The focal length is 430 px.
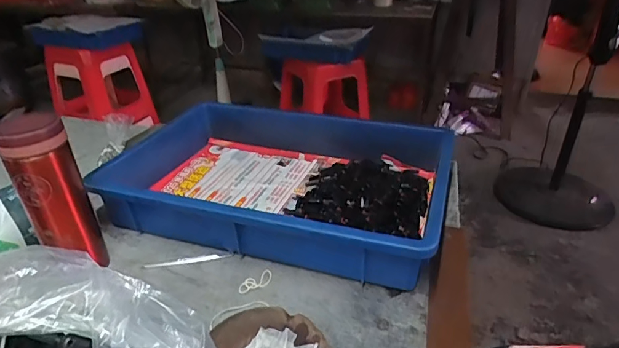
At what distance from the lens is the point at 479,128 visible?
7.804 feet

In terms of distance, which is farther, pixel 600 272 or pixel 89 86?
pixel 89 86

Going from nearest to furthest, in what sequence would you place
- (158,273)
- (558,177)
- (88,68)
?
1. (158,273)
2. (558,177)
3. (88,68)

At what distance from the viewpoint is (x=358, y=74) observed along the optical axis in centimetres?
215.1

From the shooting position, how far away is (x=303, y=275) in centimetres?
48.9

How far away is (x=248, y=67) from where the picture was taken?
9.100 feet

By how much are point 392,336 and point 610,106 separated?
8.429ft

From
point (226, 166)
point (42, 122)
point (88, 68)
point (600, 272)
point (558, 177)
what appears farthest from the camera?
point (88, 68)

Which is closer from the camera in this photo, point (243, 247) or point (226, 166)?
point (243, 247)

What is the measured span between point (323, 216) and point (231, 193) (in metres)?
0.157

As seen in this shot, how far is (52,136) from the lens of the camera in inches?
16.72

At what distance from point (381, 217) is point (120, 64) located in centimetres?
200.2

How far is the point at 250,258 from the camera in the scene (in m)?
0.517

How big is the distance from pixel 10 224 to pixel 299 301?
344 millimetres

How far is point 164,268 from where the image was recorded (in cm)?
50.7

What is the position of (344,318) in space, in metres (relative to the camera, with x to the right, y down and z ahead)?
(0.035, 0.147, 0.437)

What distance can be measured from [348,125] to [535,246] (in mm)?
1147

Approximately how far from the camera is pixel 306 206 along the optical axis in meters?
0.573

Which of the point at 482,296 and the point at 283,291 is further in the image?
the point at 482,296

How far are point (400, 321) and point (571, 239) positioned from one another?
138.0 centimetres

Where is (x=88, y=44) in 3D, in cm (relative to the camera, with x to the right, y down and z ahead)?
(-104.0, -61.1, 202.6)

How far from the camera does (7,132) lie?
15.80 inches

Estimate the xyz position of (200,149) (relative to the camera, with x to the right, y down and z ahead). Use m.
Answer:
(-0.197, -0.045, 0.775)
